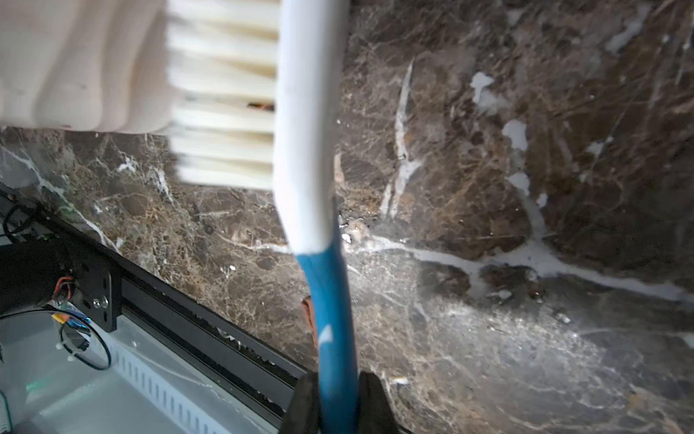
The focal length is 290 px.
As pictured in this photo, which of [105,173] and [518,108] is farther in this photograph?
[105,173]

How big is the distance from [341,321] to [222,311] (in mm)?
181

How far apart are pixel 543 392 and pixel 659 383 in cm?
4.0

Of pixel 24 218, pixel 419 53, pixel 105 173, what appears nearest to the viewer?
pixel 419 53

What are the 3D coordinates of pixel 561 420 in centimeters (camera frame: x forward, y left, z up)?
(13.7, -9.7, -8.6)

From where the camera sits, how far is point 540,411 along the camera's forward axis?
0.459 feet

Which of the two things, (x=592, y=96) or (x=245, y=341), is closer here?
(x=592, y=96)

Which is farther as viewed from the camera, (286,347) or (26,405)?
(26,405)

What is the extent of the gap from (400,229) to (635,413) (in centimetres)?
11.8

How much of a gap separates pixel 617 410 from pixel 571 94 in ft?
0.405

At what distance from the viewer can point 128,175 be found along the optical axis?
0.797 ft

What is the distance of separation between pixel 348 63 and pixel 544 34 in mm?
84

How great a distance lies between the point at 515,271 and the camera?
5.34 inches

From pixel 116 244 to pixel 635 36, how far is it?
36.6 centimetres

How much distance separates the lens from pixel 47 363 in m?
0.374

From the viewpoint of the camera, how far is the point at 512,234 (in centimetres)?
13.4

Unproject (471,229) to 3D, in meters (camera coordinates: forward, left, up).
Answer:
(0.140, -0.058, -0.005)

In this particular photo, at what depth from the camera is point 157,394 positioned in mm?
270

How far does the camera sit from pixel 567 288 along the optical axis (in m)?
0.129

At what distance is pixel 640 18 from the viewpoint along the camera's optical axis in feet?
0.354

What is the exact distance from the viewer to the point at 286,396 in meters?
0.205

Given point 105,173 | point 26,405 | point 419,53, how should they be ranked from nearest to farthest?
point 419,53 < point 105,173 < point 26,405

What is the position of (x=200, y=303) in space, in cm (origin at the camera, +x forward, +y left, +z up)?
(22.9, 11.7, -6.4)
